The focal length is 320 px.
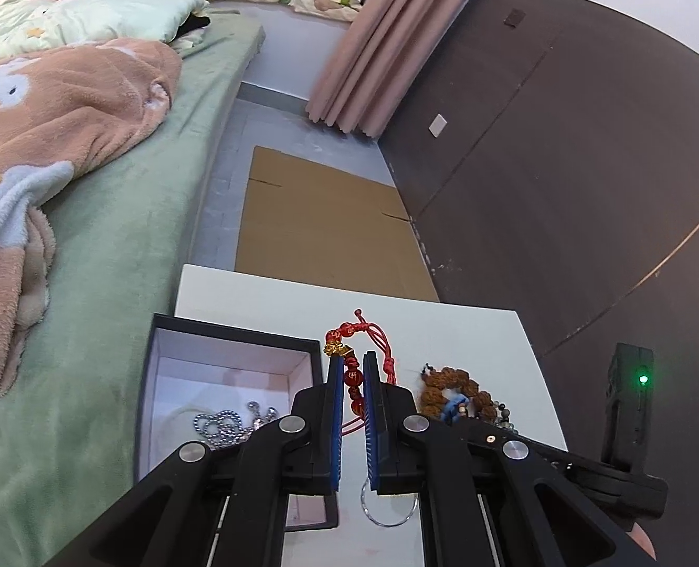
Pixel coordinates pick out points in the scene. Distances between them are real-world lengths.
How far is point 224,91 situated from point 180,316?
1.645 ft

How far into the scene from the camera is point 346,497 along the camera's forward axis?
20.0 cm

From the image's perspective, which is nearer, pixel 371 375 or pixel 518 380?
pixel 371 375

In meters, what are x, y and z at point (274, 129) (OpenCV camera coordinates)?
(-0.351, -0.717, 1.357)

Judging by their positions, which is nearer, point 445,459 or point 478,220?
point 445,459

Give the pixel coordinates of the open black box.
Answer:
(161, 364)

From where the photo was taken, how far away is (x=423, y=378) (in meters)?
0.30

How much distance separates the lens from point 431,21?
1.10 metres

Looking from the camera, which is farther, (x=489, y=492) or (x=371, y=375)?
(x=371, y=375)

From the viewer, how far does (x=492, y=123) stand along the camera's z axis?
97.2 centimetres

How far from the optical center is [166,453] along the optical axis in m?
0.16

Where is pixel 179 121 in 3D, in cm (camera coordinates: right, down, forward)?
(-24.7, -23.5, 37.8)

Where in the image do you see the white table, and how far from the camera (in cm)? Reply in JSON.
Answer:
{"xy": [455, 328], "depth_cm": 36.4}

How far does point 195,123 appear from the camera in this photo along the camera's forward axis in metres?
0.40

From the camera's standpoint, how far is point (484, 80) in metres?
1.01

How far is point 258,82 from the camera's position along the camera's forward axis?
1372mm

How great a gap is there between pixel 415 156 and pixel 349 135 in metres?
0.47

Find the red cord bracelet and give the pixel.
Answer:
(353, 364)

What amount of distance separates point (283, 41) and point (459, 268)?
132.3 cm

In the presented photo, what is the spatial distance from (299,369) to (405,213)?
1255 millimetres

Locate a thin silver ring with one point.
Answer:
(387, 511)

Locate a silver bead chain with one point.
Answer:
(229, 425)
